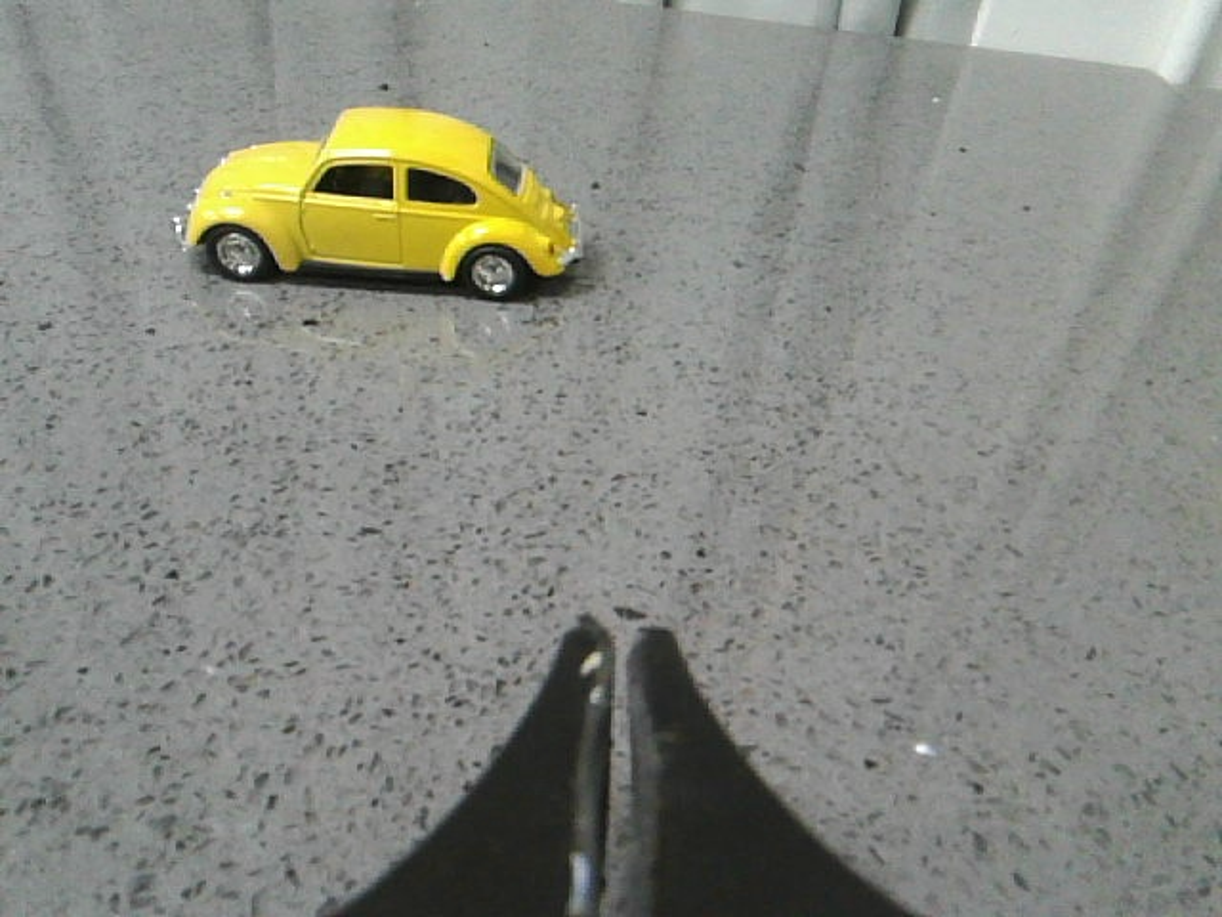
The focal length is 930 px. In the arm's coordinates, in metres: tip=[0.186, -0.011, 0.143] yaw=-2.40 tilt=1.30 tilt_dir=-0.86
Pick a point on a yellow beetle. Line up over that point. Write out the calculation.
Yellow beetle: pixel (409, 190)
Where the gripper would land: (603, 876)
Error right in the image ≈ -0.052 m
Error up in the image ≈ 0.168 m
Image right, in the arm's axes = (cos(yaw), sin(yaw)) = (cos(-2.40), sin(-2.40)) = (-0.737, -0.675)
Image up, in the arm's axes = (-sin(yaw), cos(yaw)) = (0.675, -0.737)
Move = error right × image right + error up × image up = -0.052 × (-0.737, -0.675) + 0.168 × (0.675, -0.737) = (0.152, -0.089) m
Goal = tip + move = (0.186, -0.011) + (0.152, -0.089) = (0.338, -0.100) m
Length of the move = √(0.152² + (-0.089)²) = 0.176 m
Lined up to begin with (within 0.02 m)? 0.176 ≥ 0.02, so no
